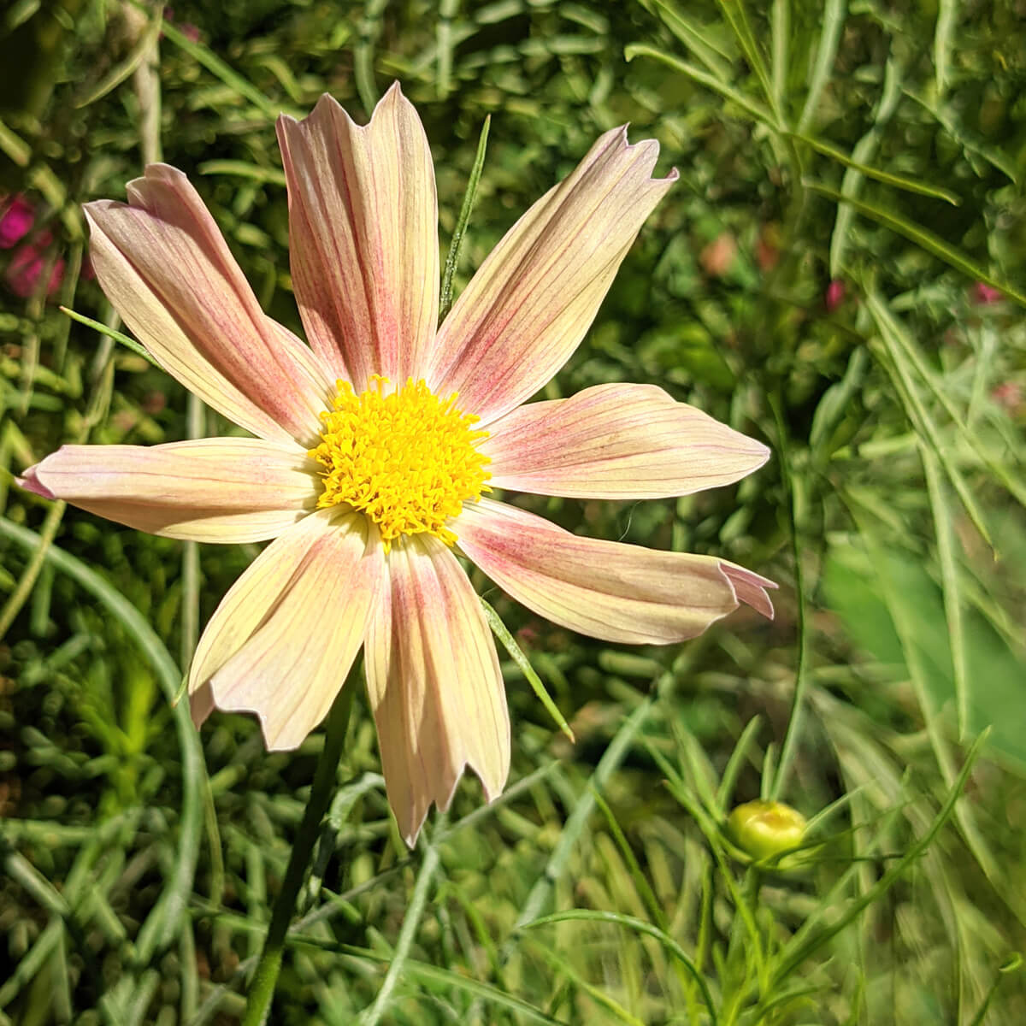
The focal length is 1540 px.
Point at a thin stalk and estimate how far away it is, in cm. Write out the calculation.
Location: (804, 627)
Edges: (775, 403), (779, 797)
Apparent size = sqrt((779 - 775)^2 + (797 - 403)^2) = 394 px
True size ≈ 3.9 cm
Distance = focal length * true size / apparent size = 1540 * 3.9 / 394 = 15.2 cm
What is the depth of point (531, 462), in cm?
15.0
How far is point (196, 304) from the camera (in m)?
0.13
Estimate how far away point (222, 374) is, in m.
0.13
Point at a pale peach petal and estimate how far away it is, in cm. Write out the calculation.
Location: (602, 579)
Edges: (457, 542), (769, 612)
Apparent size = sqrt((769 - 457)^2 + (612 - 542)^2) = 320 px
True size ≈ 2.8 cm
Distance = focal length * true size / apparent size = 1540 * 2.8 / 320 = 13.5 cm
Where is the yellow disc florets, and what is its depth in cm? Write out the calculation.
Location: (400, 458)
Edges: (322, 421), (480, 496)
Apparent size = sqrt((480 - 322)^2 + (496 - 421)^2) = 175 px
True size ≈ 1.6 cm
Distance = focal length * true size / apparent size = 1540 * 1.6 / 175 = 14.1 cm
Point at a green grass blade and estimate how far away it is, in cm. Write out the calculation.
Location: (948, 581)
Edges: (928, 446), (966, 734)
Apparent size = sqrt((966 - 928)^2 + (734 - 446)^2) = 290 px
True size ≈ 3.0 cm
Distance = focal length * true size / apparent size = 1540 * 3.0 / 290 = 15.9 cm
